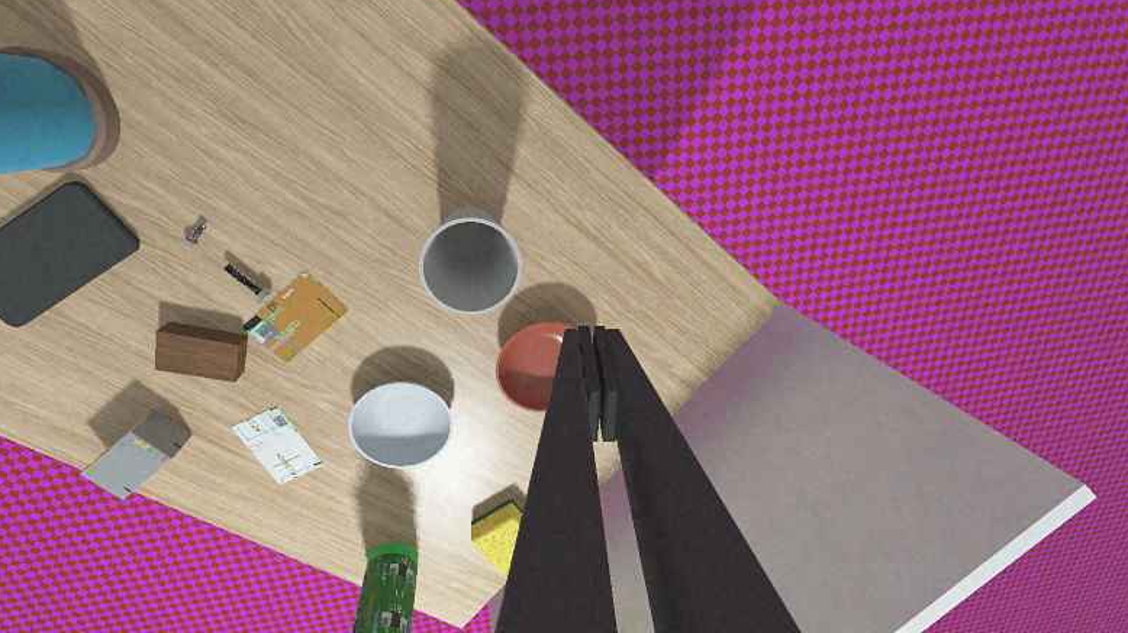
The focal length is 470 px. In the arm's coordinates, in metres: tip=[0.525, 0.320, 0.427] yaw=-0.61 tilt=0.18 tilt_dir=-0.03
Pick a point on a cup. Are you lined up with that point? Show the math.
Cup: pixel (470, 262)
Going straight down, the gripper lands at: (494, 166)
Offset right in the image ≈ -0.027 m
Offset up in the image ≈ -0.087 m
Image right, in the arm's axes = (cos(yaw), sin(yaw)) = (cos(-0.61), sin(-0.61)) = (0.820, -0.573)
Image up, in the arm's axes = (-sin(yaw), cos(yaw)) = (0.573, 0.820)
Move = offset right · image right + offset up · image up = -0.027 · (0.820, -0.573) + (-0.087) · (0.573, 0.820) = (-0.072, -0.056) m
New position = tip + move = (0.525, 0.320) + (-0.072, -0.056) = (0.453, 0.264) m
Distance to move = √((-0.072)² + (-0.056)²) = 0.091 m
Lined up (within 0.02 m)? 0.091 ≥ 0.02, so no
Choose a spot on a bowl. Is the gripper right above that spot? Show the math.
Bowl: pixel (529, 364)
Going straight down, the gripper lands at: (494, 166)
Offset right in the image ≈ 0.029 m
Offset up in the image ≈ -0.205 m
Image right, in the arm's axes = (cos(yaw), sin(yaw)) = (cos(-0.61), sin(-0.61)) = (0.820, -0.573)
Image up, in the arm's axes = (-sin(yaw), cos(yaw)) = (0.573, 0.820)
Move = offset right · image right + offset up · image up = 0.029 · (0.820, -0.573) + (-0.205) · (0.573, 0.820) = (-0.094, -0.185) m
New position = tip + move = (0.525, 0.320) + (-0.094, -0.185) = (0.431, 0.135) m
Distance to move = √((-0.094)² + (-0.185)²) = 0.208 m
Lined up (within 0.02 m)? 0.208 ≥ 0.02, so no
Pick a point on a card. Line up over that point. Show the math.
Card: pixel (296, 317)
Going straight down, the gripper lands at: (494, 166)
Offset right in the image ≈ -0.196 m
Offset up in the image ≈ -0.137 m
Image right, in the arm's axes = (cos(yaw), sin(yaw)) = (cos(-0.61), sin(-0.61)) = (0.820, -0.573)
Image up, in the arm's axes = (-sin(yaw), cos(yaw)) = (0.573, 0.820)
Move = offset right · image right + offset up · image up = -0.196 · (0.820, -0.573) + (-0.137) · (0.573, 0.820) = (-0.239, 0.000) m
New position = tip + move = (0.525, 0.320) + (-0.239, 0.000) = (0.286, 0.320) m
Distance to move = √((-0.239)² + 0.000²) = 0.239 m
Lined up to begin with (within 0.02 m)? 0.239 ≥ 0.02, so no
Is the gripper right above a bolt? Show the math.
Bolt: pixel (248, 284)
Going straight down, the gripper lands at: (494, 166)
Offset right in the image ≈ -0.228 m
Offset up in the image ≈ -0.097 m
Image right, in the arm's axes = (cos(yaw), sin(yaw)) = (cos(-0.61), sin(-0.61)) = (0.820, -0.573)
Image up, in the arm's axes = (-sin(yaw), cos(yaw)) = (0.573, 0.820)
Move = offset right · image right + offset up · image up = -0.228 · (0.820, -0.573) + (-0.097) · (0.573, 0.820) = (-0.243, 0.051) m
New position = tip + move = (0.525, 0.320) + (-0.243, 0.051) = (0.282, 0.371) m
Distance to move = √((-0.243)² + 0.051²) = 0.248 m
Lined up (within 0.02 m)? 0.248 ≥ 0.02, so no
